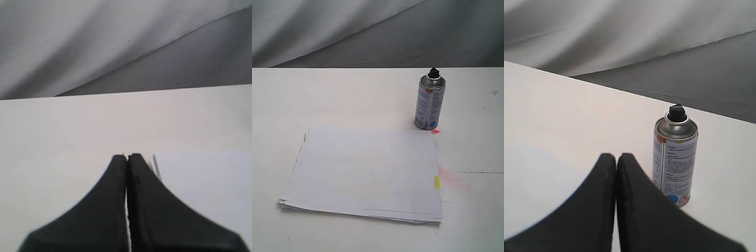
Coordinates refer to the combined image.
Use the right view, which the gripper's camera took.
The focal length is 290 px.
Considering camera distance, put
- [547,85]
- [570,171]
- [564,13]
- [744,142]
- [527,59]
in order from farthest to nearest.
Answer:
1. [527,59]
2. [564,13]
3. [547,85]
4. [744,142]
5. [570,171]

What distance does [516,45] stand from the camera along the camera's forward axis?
4.023 feet

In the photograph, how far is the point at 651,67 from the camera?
1086mm

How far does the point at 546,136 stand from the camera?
64.0 cm

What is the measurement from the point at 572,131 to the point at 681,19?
53.6cm

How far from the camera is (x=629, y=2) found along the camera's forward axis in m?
0.964

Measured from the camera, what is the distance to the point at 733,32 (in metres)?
0.903

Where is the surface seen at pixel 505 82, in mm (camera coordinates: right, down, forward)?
(-371, -128, 859)

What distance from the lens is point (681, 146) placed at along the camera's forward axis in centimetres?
41.1

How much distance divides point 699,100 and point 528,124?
0.646 m

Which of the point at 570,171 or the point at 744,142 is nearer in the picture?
the point at 570,171

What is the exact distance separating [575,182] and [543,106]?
0.292 meters

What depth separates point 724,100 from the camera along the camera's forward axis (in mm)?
1051

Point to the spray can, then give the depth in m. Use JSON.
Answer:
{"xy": [674, 164], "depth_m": 0.430}

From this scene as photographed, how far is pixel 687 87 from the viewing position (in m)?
1.080

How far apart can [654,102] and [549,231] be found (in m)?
0.702

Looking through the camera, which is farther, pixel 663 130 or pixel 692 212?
pixel 692 212

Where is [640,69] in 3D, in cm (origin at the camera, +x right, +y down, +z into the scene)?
(4.0, -21.2, 111.1)
